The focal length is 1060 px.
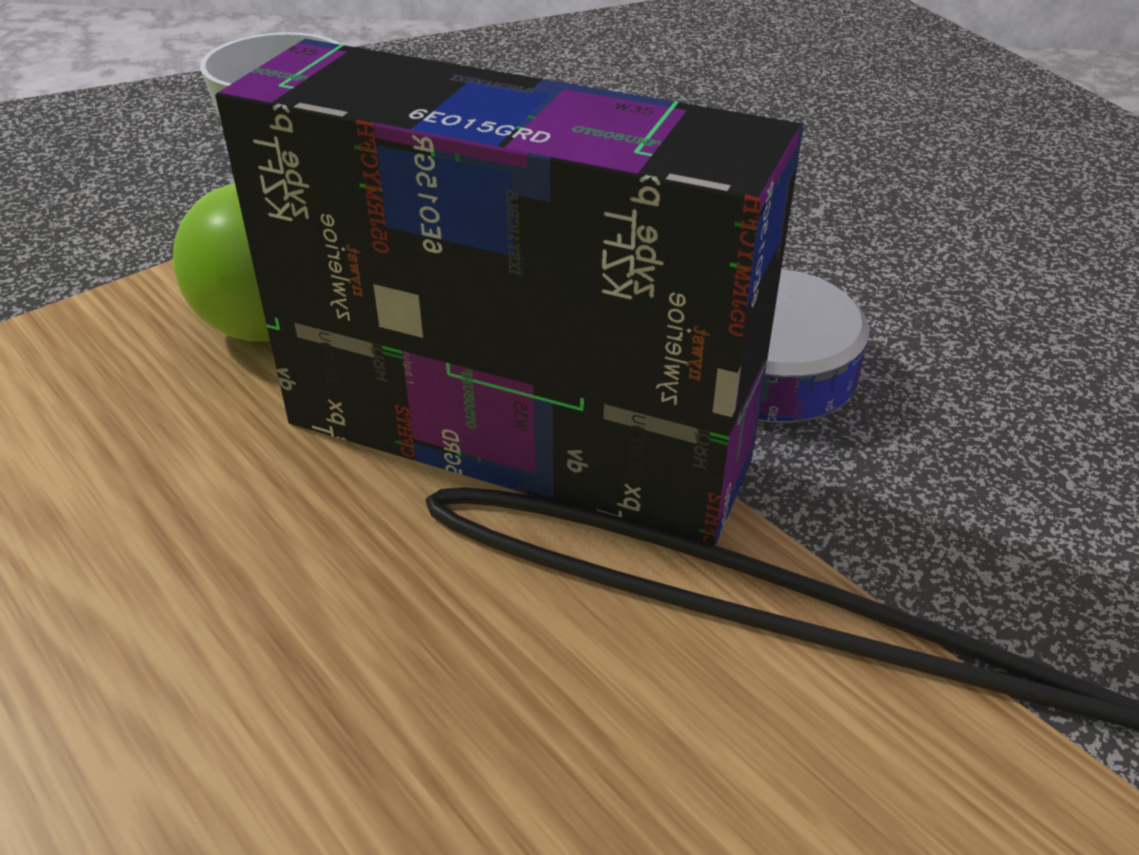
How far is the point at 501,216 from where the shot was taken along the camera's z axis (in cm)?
36.5

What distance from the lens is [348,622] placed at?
0.40 metres

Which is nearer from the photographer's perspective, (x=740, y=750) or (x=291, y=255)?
(x=740, y=750)

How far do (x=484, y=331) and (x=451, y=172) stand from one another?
0.06m

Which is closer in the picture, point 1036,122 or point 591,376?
point 591,376

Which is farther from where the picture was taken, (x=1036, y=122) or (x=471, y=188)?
(x=1036, y=122)

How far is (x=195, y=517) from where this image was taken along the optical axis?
43.9cm

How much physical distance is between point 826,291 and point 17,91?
2670 millimetres

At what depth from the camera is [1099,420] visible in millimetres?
489

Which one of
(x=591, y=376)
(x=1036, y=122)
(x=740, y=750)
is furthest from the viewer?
(x=1036, y=122)

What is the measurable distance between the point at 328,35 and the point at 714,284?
2821mm

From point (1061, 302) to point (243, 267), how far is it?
0.42 metres

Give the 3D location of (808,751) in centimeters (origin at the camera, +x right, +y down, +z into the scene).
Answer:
(8.0, 10.9, 35.6)

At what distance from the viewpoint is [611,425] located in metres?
0.41

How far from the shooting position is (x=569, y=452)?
0.42 metres

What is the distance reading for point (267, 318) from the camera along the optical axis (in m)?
0.45

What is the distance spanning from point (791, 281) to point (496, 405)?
0.17 metres

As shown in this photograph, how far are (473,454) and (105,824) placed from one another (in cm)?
19.1

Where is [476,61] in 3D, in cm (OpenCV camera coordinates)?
(-7.1, -27.9, 80.8)

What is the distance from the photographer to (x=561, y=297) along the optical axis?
37.7 cm

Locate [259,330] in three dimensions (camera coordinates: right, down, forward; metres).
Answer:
(-0.147, -0.046, 0.502)

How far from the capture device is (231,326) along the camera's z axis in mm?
500

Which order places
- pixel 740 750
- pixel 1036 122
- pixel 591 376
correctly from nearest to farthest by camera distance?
pixel 740 750
pixel 591 376
pixel 1036 122
